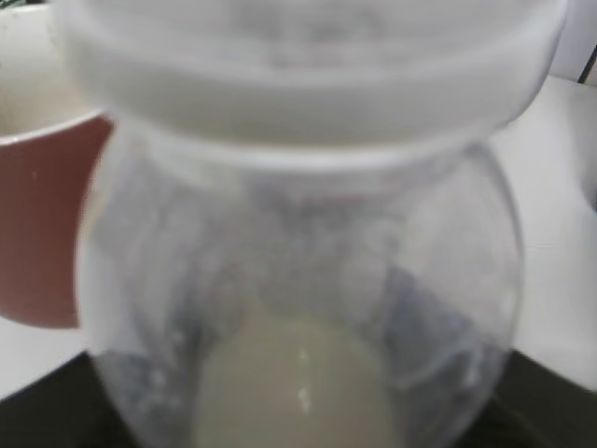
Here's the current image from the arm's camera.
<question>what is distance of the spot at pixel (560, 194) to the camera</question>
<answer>The camera depth at the spot at pixel (560, 194) is 0.22 meters.</answer>
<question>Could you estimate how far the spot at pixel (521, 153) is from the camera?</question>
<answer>The spot at pixel (521, 153) appears at a camera distance of 0.24 meters.</answer>
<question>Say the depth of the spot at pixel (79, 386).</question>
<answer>The spot at pixel (79, 386) has a depth from the camera of 0.07 meters.</answer>
